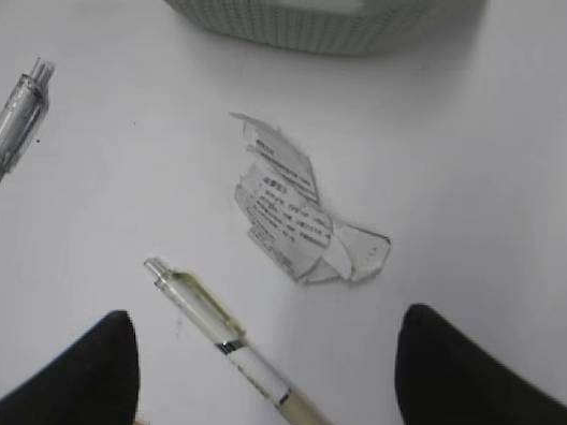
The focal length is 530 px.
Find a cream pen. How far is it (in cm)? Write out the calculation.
Pixel: (252, 366)
Endpoints: (245, 378), (266, 359)
Size in pixels = sqrt((266 - 245)**2 + (378 - 359)**2) = 28 px
Actual size ~ 1.3 cm
Depth = focal length * actual size / size in pixels = 530 * 1.3 / 28 = 24.6 cm
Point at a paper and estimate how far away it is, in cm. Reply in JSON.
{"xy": [294, 215], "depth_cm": 22.8}
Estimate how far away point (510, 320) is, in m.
0.263
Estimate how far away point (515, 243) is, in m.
0.265
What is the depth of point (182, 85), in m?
0.265
